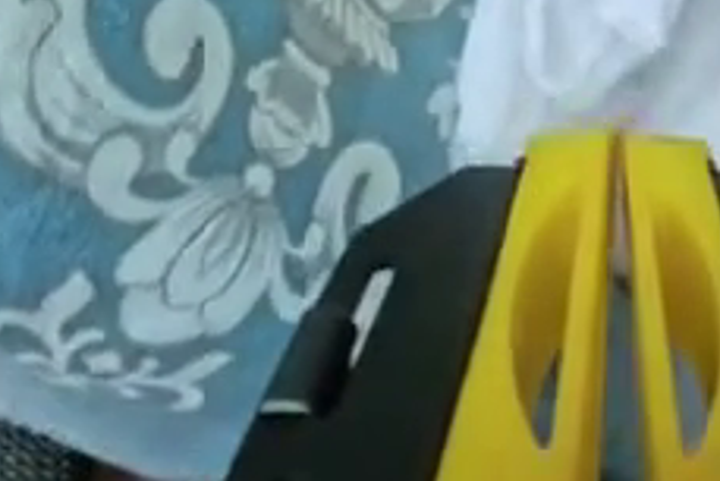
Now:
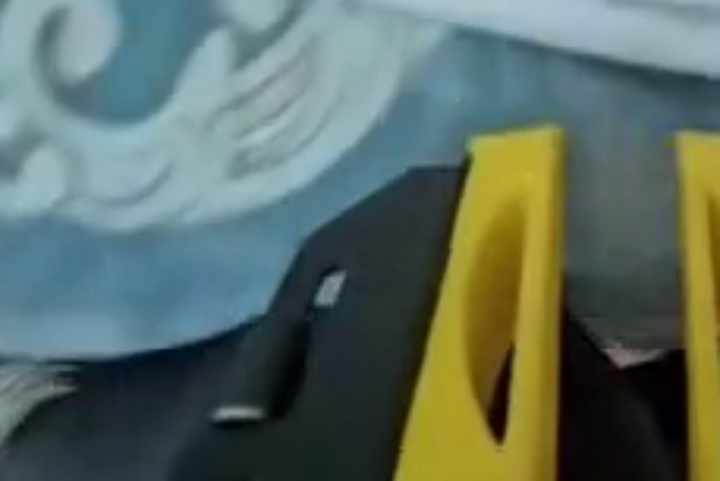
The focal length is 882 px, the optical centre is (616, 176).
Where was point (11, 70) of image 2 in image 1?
[328, 207]
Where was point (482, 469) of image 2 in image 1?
moved
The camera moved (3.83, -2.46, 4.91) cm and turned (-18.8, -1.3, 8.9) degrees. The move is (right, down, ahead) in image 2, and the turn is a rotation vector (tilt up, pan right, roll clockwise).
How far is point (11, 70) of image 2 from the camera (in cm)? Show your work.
In image 1: (328, 207)
Lens distortion: too large to triangulate
Estimated depth ≈ 11.9 cm
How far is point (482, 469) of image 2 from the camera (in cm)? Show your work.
In image 1: it moved, so can't triangulate
Estimated depth ≈ 7.7 cm
